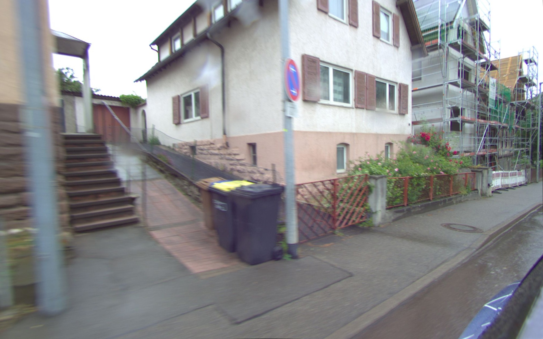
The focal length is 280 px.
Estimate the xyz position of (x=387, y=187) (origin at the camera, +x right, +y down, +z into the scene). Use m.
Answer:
(2.70, 0.46, 6.33)

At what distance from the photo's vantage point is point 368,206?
20.0 feet

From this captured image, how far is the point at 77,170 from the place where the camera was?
240 inches

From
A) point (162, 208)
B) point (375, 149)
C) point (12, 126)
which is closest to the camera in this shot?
point (12, 126)

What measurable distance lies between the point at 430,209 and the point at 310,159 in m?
3.65

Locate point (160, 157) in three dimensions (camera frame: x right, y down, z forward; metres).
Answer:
(-3.44, -0.27, 9.02)

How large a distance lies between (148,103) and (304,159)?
1172cm

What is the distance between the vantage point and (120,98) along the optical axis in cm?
1663

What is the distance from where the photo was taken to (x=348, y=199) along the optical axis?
624 centimetres

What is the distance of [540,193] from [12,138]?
20.9 meters

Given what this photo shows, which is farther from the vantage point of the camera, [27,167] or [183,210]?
[183,210]

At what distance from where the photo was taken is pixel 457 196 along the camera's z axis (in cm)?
961

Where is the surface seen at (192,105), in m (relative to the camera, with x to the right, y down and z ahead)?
(-3.30, -2.57, 12.25)

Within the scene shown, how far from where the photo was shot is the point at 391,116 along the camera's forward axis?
11.6 meters

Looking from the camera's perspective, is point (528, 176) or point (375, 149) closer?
point (375, 149)

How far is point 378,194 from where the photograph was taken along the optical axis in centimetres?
604

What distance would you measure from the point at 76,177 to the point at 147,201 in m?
1.49

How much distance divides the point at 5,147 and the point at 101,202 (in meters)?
1.81

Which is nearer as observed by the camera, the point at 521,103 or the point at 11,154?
the point at 11,154

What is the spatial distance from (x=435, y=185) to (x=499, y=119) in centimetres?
1804

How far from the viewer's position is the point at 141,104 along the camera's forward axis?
1699cm

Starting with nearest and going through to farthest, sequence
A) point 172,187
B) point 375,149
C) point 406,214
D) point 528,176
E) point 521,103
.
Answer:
1. point 406,214
2. point 172,187
3. point 375,149
4. point 528,176
5. point 521,103

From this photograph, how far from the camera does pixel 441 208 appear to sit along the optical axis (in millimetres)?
8445
